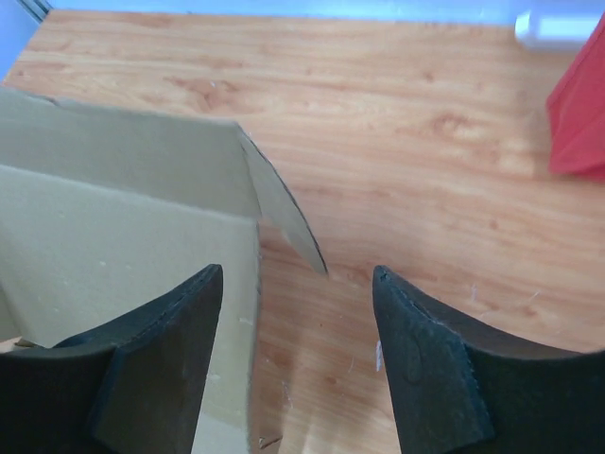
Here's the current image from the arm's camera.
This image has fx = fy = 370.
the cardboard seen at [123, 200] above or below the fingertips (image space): Above.
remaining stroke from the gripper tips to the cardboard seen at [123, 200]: 2.8 inches.
